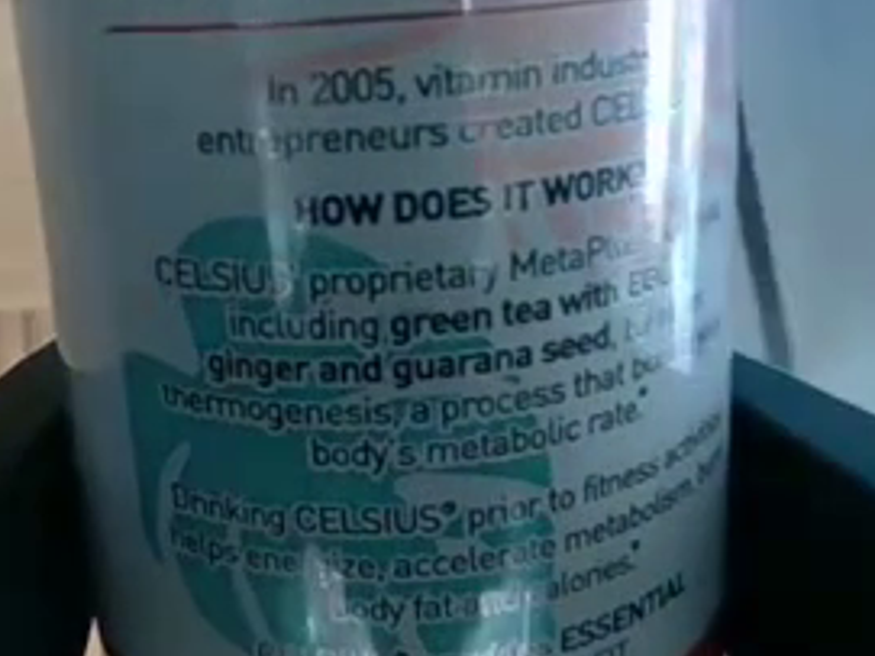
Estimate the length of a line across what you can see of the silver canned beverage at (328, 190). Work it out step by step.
Real size ≈ 5.3 cm
Edges: (40, 190), (731, 190)
Size in pixels = 731 − 40 = 691 px
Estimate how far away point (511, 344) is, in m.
0.071
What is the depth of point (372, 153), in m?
0.068
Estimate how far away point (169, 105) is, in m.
0.070
